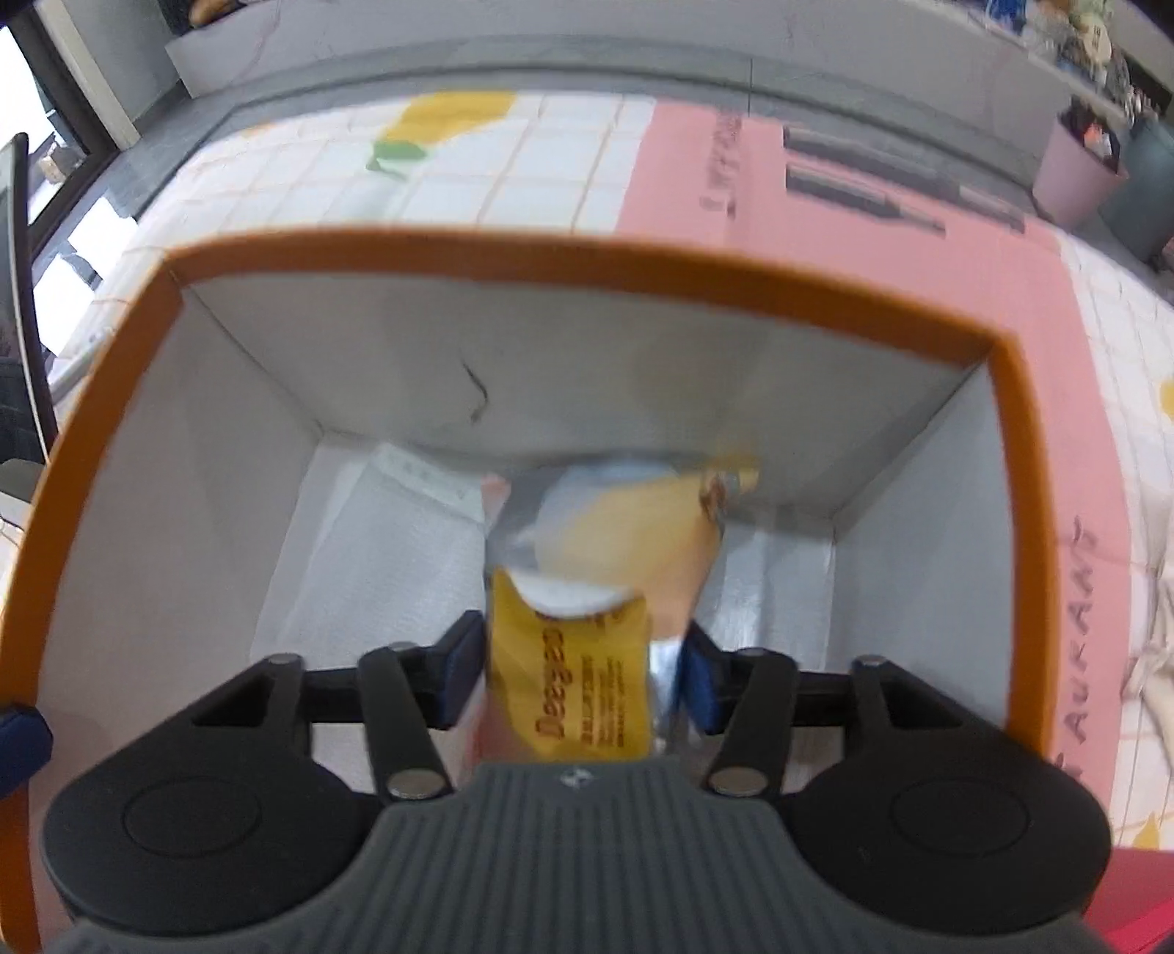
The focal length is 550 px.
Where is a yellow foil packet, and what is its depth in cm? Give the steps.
Position in the image: (569, 684)
Opposite edges: (490, 664), (647, 664)
Size in pixels = 647 - 490 = 157 px
Actual size: about 3.1 cm
Depth = focal length * actual size / size in pixels = 550 * 3.1 / 157 = 10.9 cm
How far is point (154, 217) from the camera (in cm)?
30.3
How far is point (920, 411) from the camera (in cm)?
12.0
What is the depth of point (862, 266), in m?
0.22
